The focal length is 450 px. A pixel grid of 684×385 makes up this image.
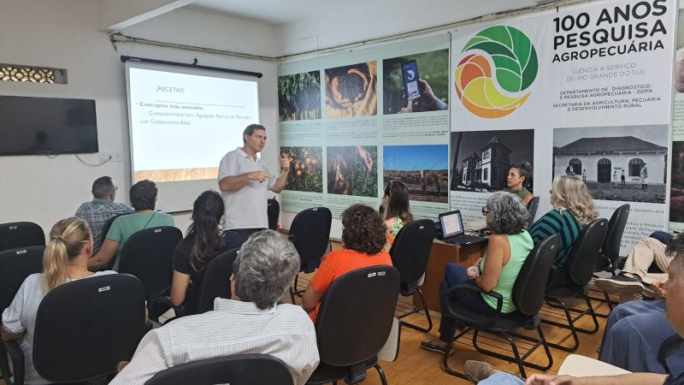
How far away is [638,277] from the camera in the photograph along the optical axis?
3076 mm

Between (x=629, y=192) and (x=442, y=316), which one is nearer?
(x=442, y=316)

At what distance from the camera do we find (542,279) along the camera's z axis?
8.57 ft

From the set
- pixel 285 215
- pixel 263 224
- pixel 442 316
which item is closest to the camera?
pixel 442 316

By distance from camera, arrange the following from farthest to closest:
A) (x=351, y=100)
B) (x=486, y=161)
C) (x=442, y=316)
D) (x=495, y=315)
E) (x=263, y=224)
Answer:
1. (x=351, y=100)
2. (x=486, y=161)
3. (x=263, y=224)
4. (x=442, y=316)
5. (x=495, y=315)

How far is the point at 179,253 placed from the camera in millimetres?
2355

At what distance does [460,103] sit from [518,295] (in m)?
3.01

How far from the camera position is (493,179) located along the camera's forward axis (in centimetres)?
488

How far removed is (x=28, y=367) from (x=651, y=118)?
4.64 meters

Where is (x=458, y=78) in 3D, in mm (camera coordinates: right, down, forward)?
(1303, -1274, 5070)

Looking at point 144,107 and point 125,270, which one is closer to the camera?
point 125,270

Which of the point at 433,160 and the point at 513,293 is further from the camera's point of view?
the point at 433,160

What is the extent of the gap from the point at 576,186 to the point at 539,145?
126cm

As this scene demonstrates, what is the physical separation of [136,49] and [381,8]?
3.13 m

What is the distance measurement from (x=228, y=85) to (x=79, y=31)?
1984 millimetres

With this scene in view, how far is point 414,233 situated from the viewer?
313cm

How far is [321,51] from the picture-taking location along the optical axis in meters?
6.57

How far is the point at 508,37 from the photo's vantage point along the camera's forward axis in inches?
184

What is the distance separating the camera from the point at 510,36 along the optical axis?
4.66m

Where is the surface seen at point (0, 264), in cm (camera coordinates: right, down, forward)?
(-172, 36, 228)

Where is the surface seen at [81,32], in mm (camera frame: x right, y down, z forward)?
(-2973, -1821, 5188)

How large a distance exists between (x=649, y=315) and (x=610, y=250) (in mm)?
1888

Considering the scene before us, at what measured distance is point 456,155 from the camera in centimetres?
518
